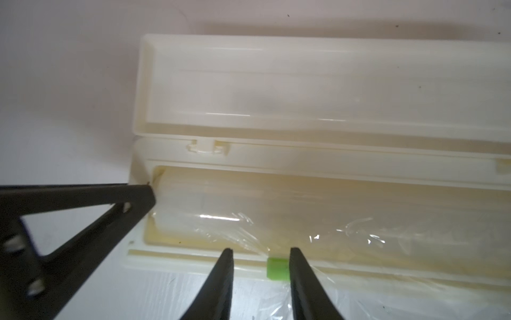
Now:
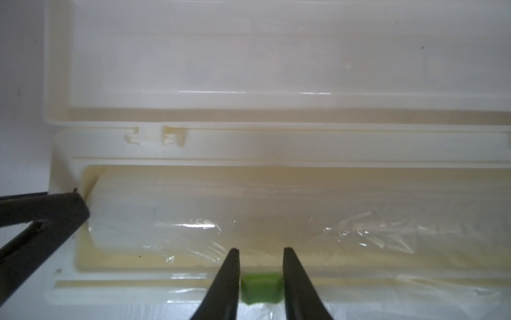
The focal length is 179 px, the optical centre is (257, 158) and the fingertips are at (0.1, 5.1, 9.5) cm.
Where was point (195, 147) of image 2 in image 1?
[235, 156]
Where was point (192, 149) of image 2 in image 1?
[233, 158]
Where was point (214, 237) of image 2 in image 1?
[246, 228]
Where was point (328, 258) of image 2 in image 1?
[336, 252]
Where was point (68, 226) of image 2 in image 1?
[143, 209]
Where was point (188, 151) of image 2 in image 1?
[230, 159]
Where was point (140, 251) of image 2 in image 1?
[190, 232]
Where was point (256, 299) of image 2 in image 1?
[278, 277]
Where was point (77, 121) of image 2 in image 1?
[152, 133]
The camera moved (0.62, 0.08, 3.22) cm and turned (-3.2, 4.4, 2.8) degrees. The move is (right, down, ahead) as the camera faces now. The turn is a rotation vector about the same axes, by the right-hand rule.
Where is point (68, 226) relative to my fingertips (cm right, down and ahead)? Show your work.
Same point in image 1: (143, 209)
Lens distortion: small
Corrected for the turn = (143, 209) rotated by (3.2, -4.4, -2.8) degrees = (127, 207)
Shift in x = 127 - 68 = 59 px
Pixels from centre = 127 - 257 = -130 px
Depth = (focal length * move right - pixels from centre * move ahead) / shift = (179 * 0.62 - (-130) * 3.22) / 59 = (110.98 - (-418.6)) / 59 = 529.58 / 59 = 9.0 cm
Right of the camera: about -9.5 cm
Down from the camera: about 3.2 cm
Offset = (right, down, depth) - fingertips = (-9.5, 3.2, 9.0) - (0.1, 5.1, 9.5) = (-9.6, -1.9, -0.5) cm
Between the fingers? no
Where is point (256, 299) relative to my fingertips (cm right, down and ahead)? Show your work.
Same point in image 1: (278, 277)
Lens distortion: small
Corrected for the turn = (278, 277) rotated by (3.2, -4.4, -2.8) degrees = (269, 262)
Shift in y = 262 - 299 = -37 px
Pixels from centre = 262 - 158 = 104 px
Depth = (focal length * move down - pixels from centre * move ahead) / shift = (179 * 0.08 - 104 * 3.22) / (-37) = (14.32 - 334.88) / (-37) = -320.56 / (-37) = 8.7 cm
Right of the camera: about 0.0 cm
Down from the camera: about 6.4 cm
Offset = (right, down, depth) - fingertips = (0.0, 6.4, 8.7) - (0.1, 5.1, 9.5) = (-0.1, 1.3, -0.8) cm
Between the fingers? yes
